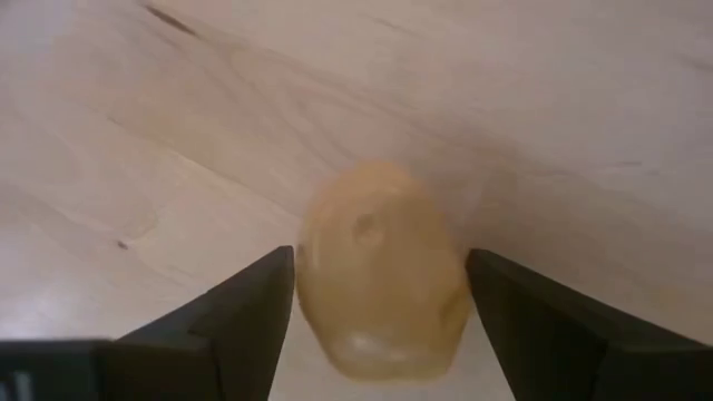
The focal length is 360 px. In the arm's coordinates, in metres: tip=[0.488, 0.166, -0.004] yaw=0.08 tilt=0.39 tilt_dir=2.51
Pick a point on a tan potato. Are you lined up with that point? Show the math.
Tan potato: pixel (384, 293)
Going straight down, the gripper lands at: (390, 258)
Error right in the picture: about 0.002 m
Error up in the picture: about -0.006 m
Picture right, in the arm's axes = (cos(yaw), sin(yaw)) = (cos(0.08), sin(0.08)) = (0.997, 0.080)
Picture up, in the arm's axes = (-sin(yaw), cos(yaw)) = (-0.080, 0.997)
Move = error right * picture right + error up * picture up = 0.002 * (0.997, 0.080) + (-0.006) * (-0.080, 0.997) = (0.002, -0.006) m
New position = tip + move = (0.488, 0.166) + (0.002, -0.006) = (0.490, 0.160) m
Length of the move = sqrt(0.002^2 + (-0.006)^2) = 0.006 m
Lined up (within 0.02 m)? 0.006 < 0.02, so yes
